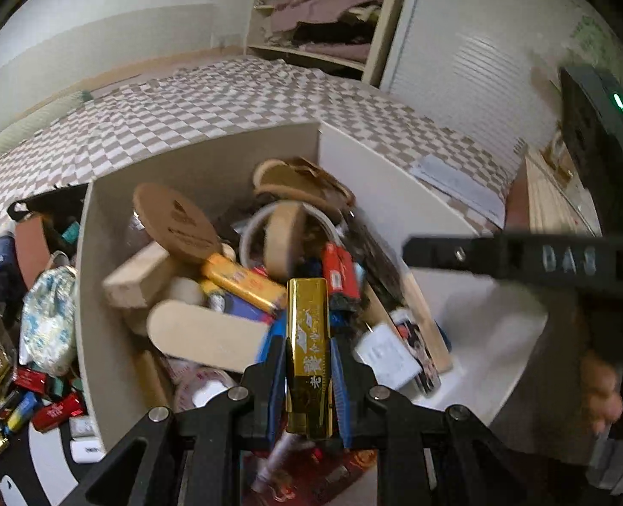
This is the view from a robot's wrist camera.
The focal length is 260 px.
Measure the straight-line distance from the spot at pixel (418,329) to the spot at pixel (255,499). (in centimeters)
18.6
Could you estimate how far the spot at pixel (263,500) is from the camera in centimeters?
10.7
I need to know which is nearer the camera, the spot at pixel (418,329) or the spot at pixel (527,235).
spot at pixel (527,235)
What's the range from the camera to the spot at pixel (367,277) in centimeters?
22.1
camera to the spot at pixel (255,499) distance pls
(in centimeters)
10.4
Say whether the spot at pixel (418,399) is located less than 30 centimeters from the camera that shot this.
Yes.
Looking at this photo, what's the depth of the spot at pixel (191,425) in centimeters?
6.1
